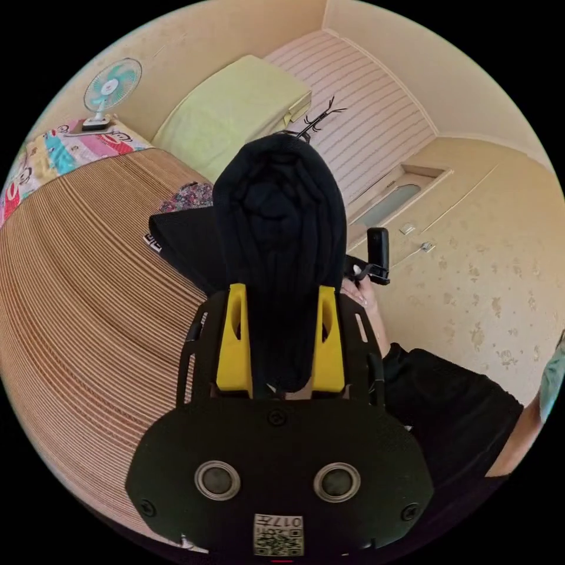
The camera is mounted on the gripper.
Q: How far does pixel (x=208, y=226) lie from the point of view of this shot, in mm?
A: Its depth is about 409 mm.
